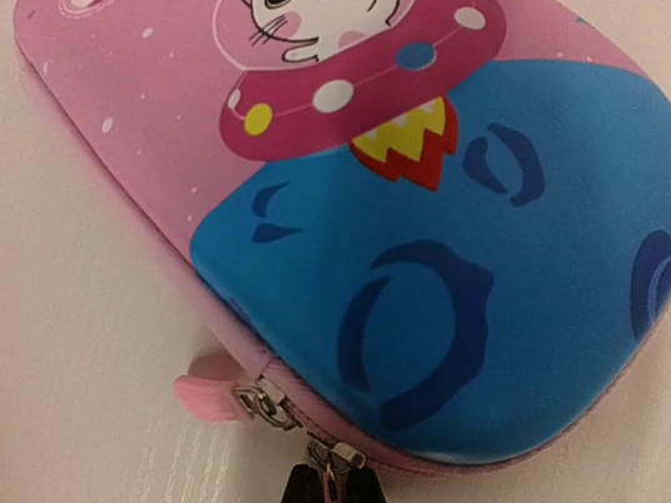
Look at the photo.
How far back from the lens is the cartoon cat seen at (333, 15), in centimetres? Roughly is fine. 8 cm
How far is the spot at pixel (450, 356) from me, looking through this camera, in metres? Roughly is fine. 0.06 m
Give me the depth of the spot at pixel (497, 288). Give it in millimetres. 61 mm
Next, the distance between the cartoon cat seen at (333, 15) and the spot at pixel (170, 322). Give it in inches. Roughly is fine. 3 in
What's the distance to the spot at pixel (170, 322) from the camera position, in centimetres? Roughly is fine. 11 cm
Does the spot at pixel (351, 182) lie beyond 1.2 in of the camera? Yes
